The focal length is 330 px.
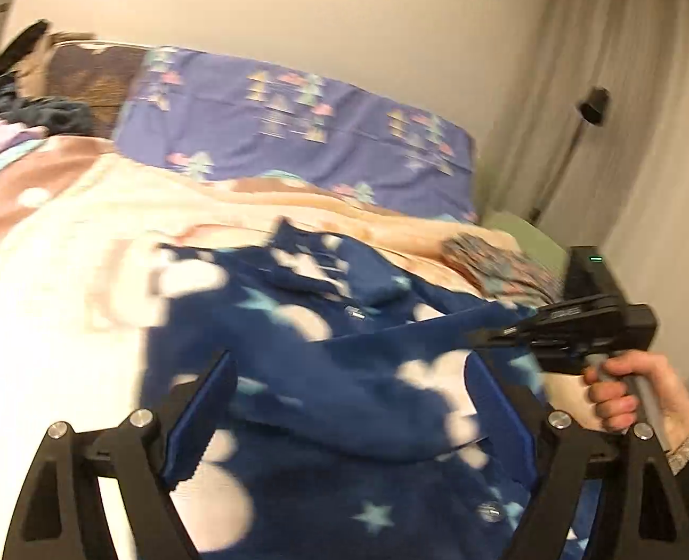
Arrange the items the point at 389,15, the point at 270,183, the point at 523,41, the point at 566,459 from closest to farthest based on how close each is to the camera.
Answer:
the point at 566,459 < the point at 270,183 < the point at 389,15 < the point at 523,41

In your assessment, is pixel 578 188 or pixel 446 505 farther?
pixel 578 188

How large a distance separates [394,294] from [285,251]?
0.139m

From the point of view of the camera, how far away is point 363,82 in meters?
1.221

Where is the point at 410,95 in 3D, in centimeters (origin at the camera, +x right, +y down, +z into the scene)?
(29.9, -84.2, 132.6)

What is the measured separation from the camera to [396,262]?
552 millimetres

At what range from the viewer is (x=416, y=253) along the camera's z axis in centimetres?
73.0

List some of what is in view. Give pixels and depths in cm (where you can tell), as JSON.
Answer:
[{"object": "small navy fleece garment", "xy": [348, 372]}, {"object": "small patterned cloth", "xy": [503, 260], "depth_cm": 54.1}, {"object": "purple patterned pillow", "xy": [294, 127], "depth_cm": 105.7}]

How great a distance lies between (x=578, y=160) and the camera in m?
1.165

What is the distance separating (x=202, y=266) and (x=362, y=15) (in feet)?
4.460

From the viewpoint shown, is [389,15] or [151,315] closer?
[151,315]

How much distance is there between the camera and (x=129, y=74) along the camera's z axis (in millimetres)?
785

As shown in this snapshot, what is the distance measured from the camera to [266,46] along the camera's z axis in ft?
3.317

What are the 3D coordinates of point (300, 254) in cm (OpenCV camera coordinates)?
(-5.0, -2.9, 37.8)

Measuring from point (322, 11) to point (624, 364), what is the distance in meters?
1.447

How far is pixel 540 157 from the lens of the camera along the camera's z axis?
1.367 m

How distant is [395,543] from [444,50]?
1735 millimetres

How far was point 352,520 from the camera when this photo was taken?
154mm
